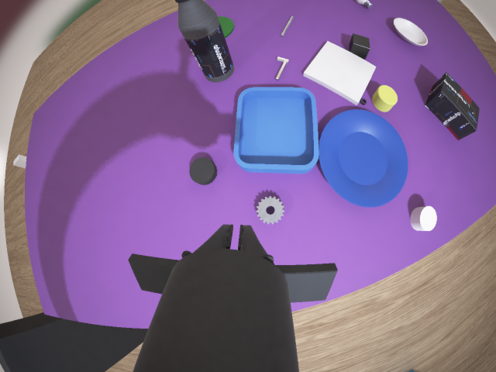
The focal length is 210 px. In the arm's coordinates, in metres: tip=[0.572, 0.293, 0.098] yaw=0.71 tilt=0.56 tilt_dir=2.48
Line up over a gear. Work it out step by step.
Gear: pixel (266, 205)
Going straight down, the gripper lands at: (257, 222)
Offset right in the picture ≈ 0.012 m
Offset up in the picture ≈ 0.023 m
Picture right, in the arm's axes = (cos(yaw), sin(yaw)) = (cos(0.71), sin(0.71)) = (0.758, 0.652)
Picture up, in the arm's axes = (-sin(yaw), cos(yaw)) = (-0.652, 0.758)
Move = offset right × picture right + offset up × picture up = 0.012 × (0.758, 0.652) + 0.023 × (-0.652, 0.758) = (-0.006, 0.025) m
Goal = tip + move = (0.572, 0.293) + (-0.006, 0.025) = (0.566, 0.318) m
Length of the move = √((-0.006)² + 0.025²) = 0.026 m
Lined up already (within 0.02 m)? 0.026 ≥ 0.02, so no
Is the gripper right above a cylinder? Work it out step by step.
Cylinder: pixel (423, 218)
Going straight down, the gripper lands at: (257, 222)
Offset right in the picture ≈ 0.245 m
Offset up in the picture ≈ 0.000 m
Picture right, in the arm's axes = (cos(yaw), sin(yaw)) = (cos(0.71), sin(0.71)) = (0.758, 0.652)
Picture up, in the arm's axes = (-sin(yaw), cos(yaw)) = (-0.652, 0.758)
Move = offset right × picture right + offset up × picture up = 0.245 × (0.758, 0.652) + 0.000 × (-0.652, 0.758) = (0.186, 0.160) m
Goal = tip + move = (0.572, 0.293) + (0.186, 0.160) = (0.758, 0.453) m
Length of the move = √(0.186² + 0.160²) = 0.245 m
Lined up (within 0.02 m)? 0.245 ≥ 0.02, so no
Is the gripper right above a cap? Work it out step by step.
Cap: pixel (203, 171)
Going straight down, the gripper lands at: (257, 222)
Offset right in the picture ≈ -0.077 m
Offset up in the picture ≈ 0.069 m
Picture right, in the arm's axes = (cos(yaw), sin(yaw)) = (cos(0.71), sin(0.71)) = (0.758, 0.652)
Picture up, in the arm's axes = (-sin(yaw), cos(yaw)) = (-0.652, 0.758)
Move = offset right × picture right + offset up × picture up = -0.077 × (0.758, 0.652) + 0.069 × (-0.652, 0.758) = (-0.103, 0.002) m
Goal = tip + move = (0.572, 0.293) + (-0.103, 0.002) = (0.469, 0.295) m
Length of the move = √((-0.103)² + 0.002²) = 0.103 m
Lined up (within 0.02 m)? 0.103 ≥ 0.02, so no
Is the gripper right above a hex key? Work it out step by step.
Hex key: pixel (282, 67)
Going straight down, the gripper lands at: (257, 222)
Offset right in the picture ≈ 0.039 m
Offset up in the picture ≈ 0.250 m
Picture right, in the arm's axes = (cos(yaw), sin(yaw)) = (cos(0.71), sin(0.71)) = (0.758, 0.652)
Picture up, in the arm's axes = (-sin(yaw), cos(yaw)) = (-0.652, 0.758)
Move = offset right × picture right + offset up × picture up = 0.039 × (0.758, 0.652) + 0.250 × (-0.652, 0.758) = (-0.133, 0.215) m
Goal = tip + move = (0.572, 0.293) + (-0.133, 0.215) = (0.439, 0.508) m
Length of the move = √((-0.133)² + 0.215²) = 0.253 m
Lined up (within 0.02 m)? 0.253 ≥ 0.02, so no
